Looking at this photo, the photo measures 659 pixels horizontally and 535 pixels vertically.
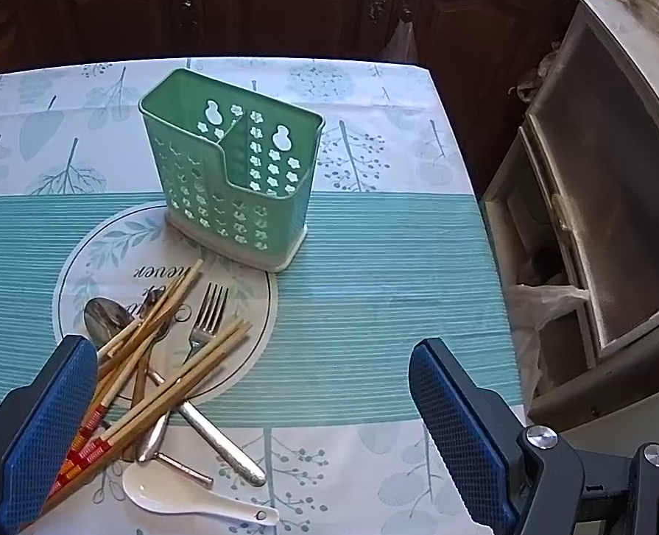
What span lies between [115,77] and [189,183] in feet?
1.068

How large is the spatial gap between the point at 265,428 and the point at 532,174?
939 millimetres

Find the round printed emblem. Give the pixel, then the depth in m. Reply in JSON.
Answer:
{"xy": [115, 252], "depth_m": 0.434}

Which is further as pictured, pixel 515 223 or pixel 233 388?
pixel 515 223

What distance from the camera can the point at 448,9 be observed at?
2.665 feet

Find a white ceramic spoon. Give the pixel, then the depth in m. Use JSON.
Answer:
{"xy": [192, 502], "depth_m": 0.338}

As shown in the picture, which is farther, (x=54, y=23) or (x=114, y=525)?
(x=54, y=23)

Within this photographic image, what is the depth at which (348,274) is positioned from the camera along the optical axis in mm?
461

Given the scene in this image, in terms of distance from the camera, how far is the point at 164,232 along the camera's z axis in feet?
1.485

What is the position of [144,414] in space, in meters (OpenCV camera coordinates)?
(-0.153, 0.130, 0.356)

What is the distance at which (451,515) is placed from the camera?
0.360 meters

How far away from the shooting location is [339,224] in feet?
1.602

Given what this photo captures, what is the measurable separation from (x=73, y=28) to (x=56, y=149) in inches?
19.26

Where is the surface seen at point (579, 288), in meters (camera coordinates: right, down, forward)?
(0.493, 0.050, 0.802)

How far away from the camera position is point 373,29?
853 millimetres

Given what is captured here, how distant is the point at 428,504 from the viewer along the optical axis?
0.364 meters

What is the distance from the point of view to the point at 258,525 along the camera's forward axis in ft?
1.110

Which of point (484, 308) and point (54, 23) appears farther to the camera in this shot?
point (54, 23)

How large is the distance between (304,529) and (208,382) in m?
0.157
